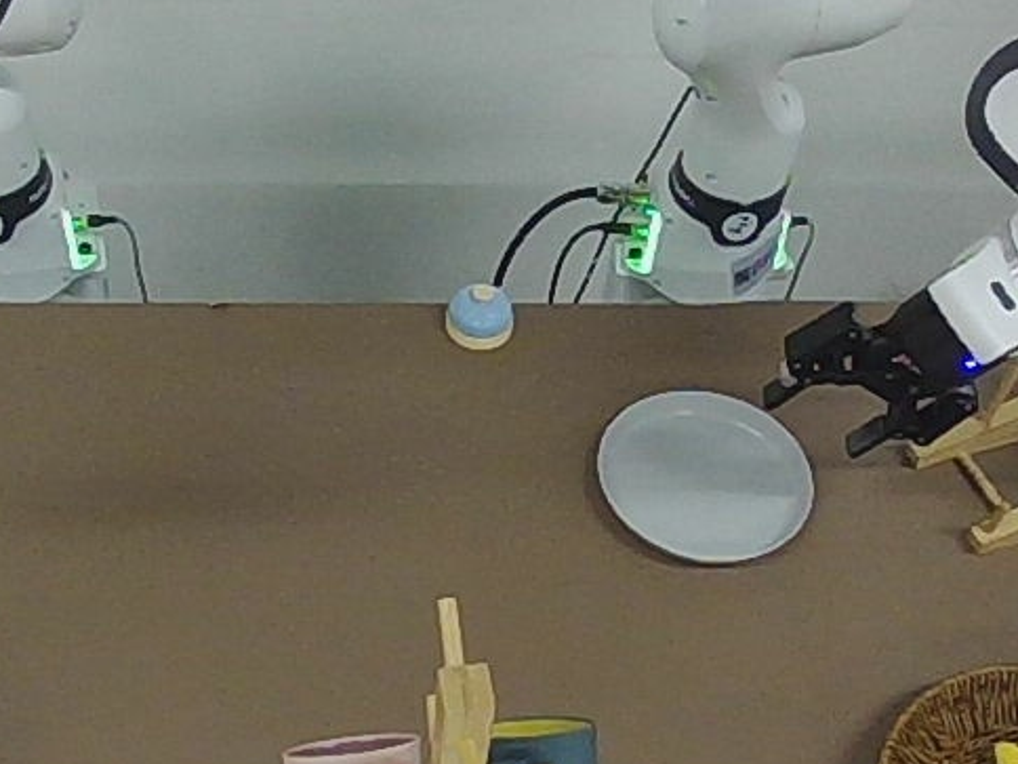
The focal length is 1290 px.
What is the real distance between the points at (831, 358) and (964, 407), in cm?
11.0
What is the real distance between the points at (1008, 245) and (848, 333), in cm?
11.8
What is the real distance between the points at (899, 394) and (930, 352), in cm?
6.9
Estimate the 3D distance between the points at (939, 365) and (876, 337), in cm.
5.1
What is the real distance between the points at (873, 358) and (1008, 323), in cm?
11.8
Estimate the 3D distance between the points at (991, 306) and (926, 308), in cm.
7.4
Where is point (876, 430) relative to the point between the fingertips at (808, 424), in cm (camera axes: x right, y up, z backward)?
5.3, -0.5, 0.4
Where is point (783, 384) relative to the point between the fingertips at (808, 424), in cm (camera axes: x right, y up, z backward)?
-3.4, 2.7, 4.4
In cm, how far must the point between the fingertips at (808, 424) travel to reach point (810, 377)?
7.0
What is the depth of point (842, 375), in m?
0.961
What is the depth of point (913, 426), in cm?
101.6
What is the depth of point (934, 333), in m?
0.908
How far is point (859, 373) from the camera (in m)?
0.958
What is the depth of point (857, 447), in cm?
104.0
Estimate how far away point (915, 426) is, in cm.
101.7
